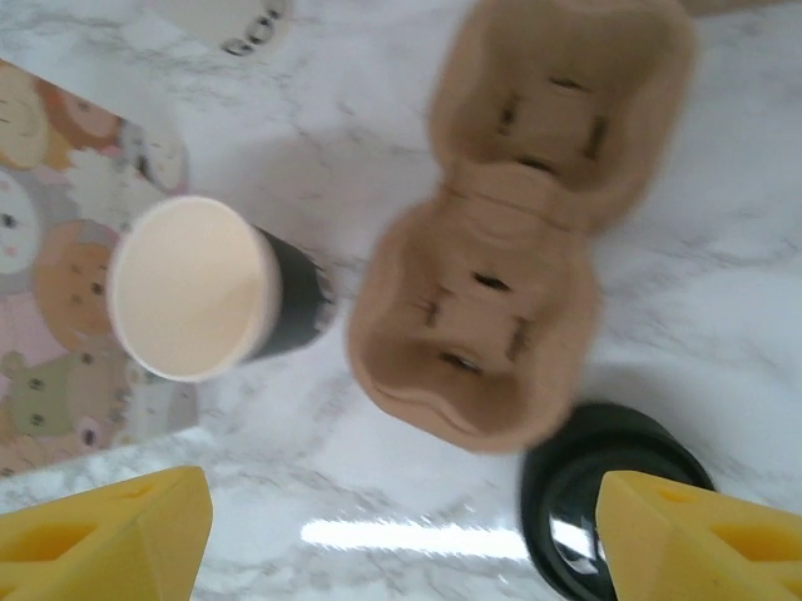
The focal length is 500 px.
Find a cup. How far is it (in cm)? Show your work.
Position in the image: (188, 287)
Edges: (182, 197), (239, 362)
Span in the image = sqrt((239 - 182)**2 + (362 - 197)**2) = 175 px
Actual span ~ 8.3 cm
Depth = focal length * actual span / span in the image = 500 * 8.3 / 175 = 23.7 cm
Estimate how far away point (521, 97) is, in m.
0.26
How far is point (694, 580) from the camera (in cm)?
6.5
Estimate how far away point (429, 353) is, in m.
0.26
